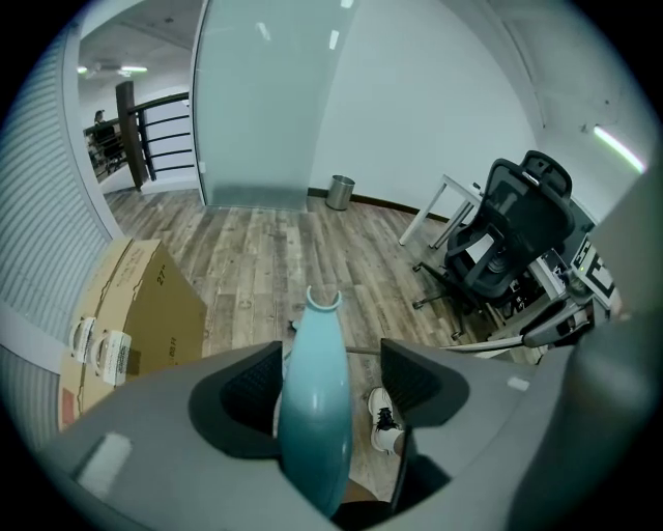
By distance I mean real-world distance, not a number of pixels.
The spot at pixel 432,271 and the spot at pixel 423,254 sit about 0.4 m from each other.
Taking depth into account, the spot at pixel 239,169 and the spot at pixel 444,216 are 2.9 m apart.
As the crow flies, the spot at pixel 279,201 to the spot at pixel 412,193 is 1.7 m.
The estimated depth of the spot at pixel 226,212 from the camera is 1.1 m.
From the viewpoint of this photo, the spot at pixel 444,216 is 2.2 m away.
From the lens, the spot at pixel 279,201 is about 1.3 m away.
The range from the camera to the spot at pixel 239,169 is 1.0 m.
